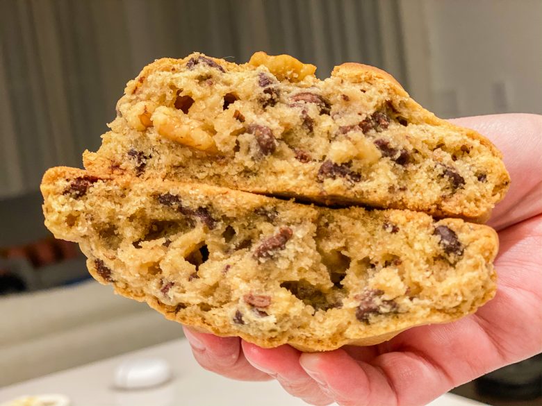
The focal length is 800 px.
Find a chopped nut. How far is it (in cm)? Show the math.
Position in the image: (283, 66)
Edges: (250, 58), (313, 73)
Apparent span = √((313 − 250)² + (73 − 58)²) = 65 px
True span ≈ 1.7 cm
Depth = focal length × true span / apparent span = 800 × 1.7 / 65 = 20.9 cm
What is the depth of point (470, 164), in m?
0.192
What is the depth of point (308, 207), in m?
0.193
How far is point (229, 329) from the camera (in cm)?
18.9
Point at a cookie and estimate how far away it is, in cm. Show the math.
Position in the image: (270, 260)
Edges: (48, 225), (493, 291)
Apparent span = √((493 − 48)² + (291 − 225)²) = 450 px
True span ≈ 10.8 cm
Depth = focal length × true span / apparent span = 800 × 10.8 / 450 = 19.2 cm
